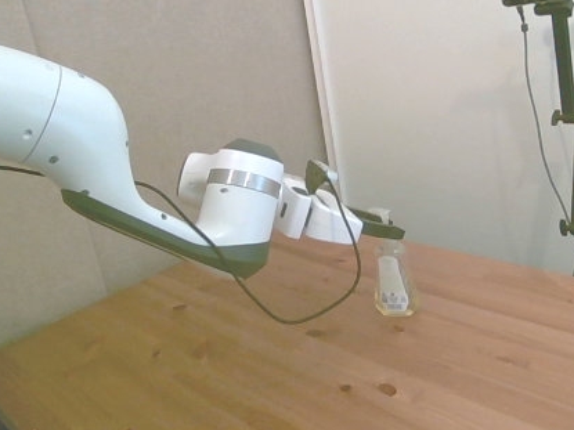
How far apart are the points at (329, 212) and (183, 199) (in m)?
0.21
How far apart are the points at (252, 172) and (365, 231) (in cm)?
23.3
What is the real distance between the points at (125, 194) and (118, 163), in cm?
3.4
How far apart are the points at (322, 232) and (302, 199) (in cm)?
5.5
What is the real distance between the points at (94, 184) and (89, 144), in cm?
4.6
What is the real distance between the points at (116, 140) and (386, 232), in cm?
45.3
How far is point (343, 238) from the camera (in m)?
0.77
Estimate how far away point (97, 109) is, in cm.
51.6
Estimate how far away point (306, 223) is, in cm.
76.7
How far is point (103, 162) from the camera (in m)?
0.53
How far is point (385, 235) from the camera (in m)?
0.86
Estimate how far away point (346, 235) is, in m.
0.77
